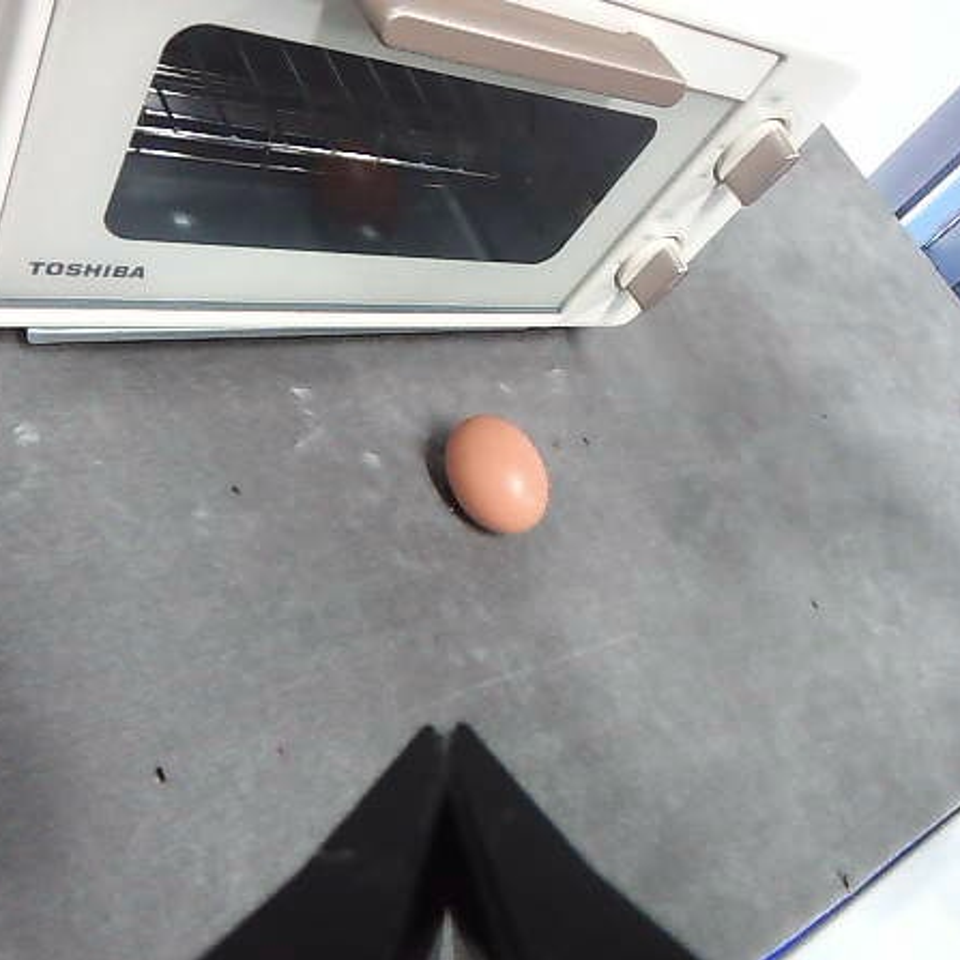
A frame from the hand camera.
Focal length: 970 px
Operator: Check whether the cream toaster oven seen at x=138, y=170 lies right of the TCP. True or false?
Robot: false
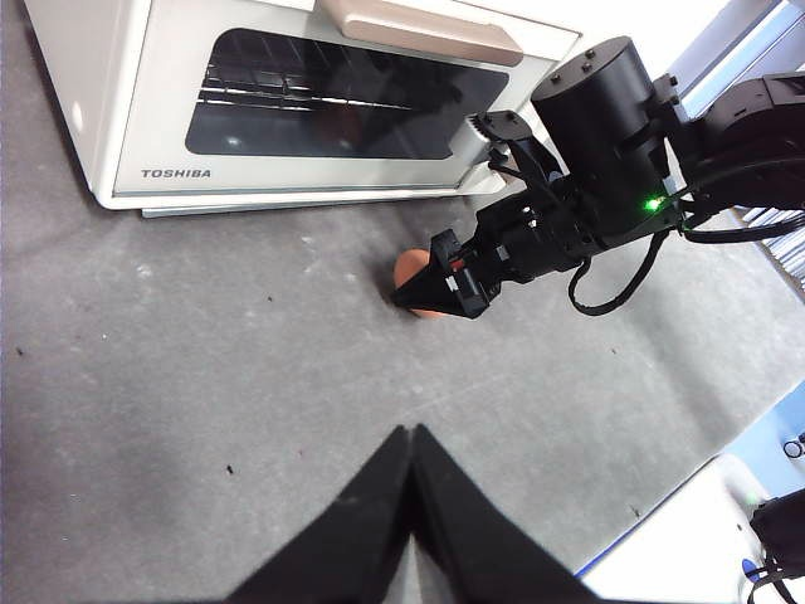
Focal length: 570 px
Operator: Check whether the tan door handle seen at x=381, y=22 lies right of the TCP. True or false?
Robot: false
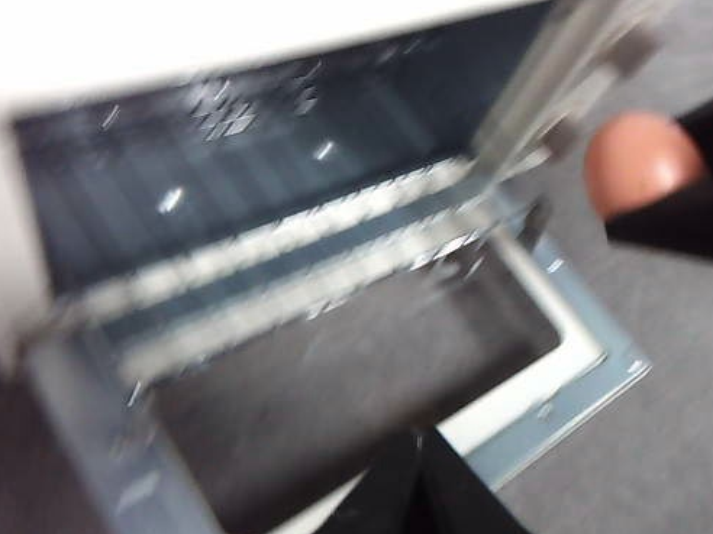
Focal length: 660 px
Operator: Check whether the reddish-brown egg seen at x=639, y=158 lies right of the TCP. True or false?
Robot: true
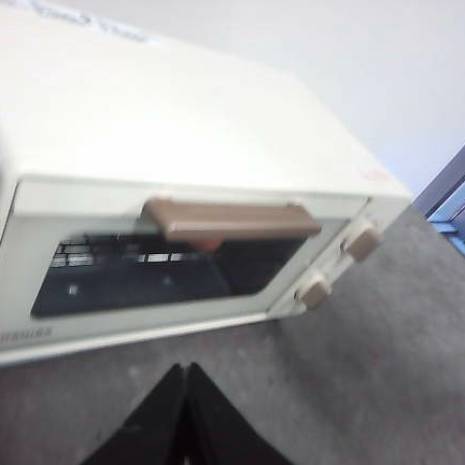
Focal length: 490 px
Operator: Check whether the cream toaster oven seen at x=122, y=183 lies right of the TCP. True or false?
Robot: false
